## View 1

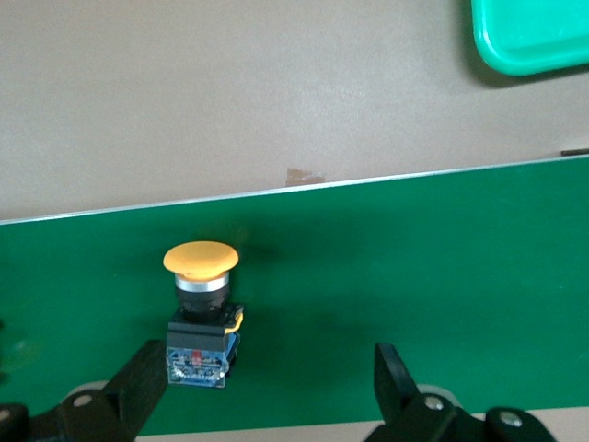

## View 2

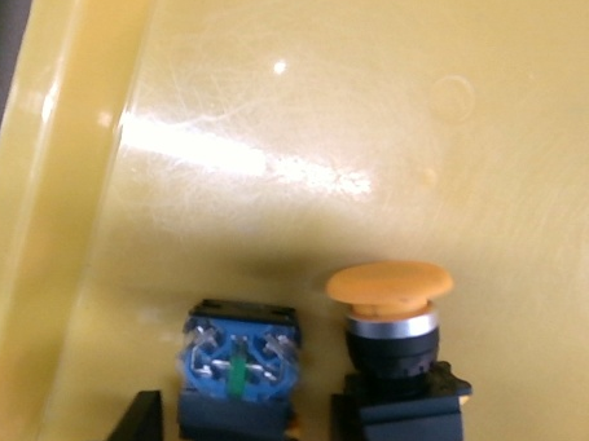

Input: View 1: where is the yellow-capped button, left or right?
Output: left
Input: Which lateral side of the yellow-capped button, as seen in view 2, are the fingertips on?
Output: left
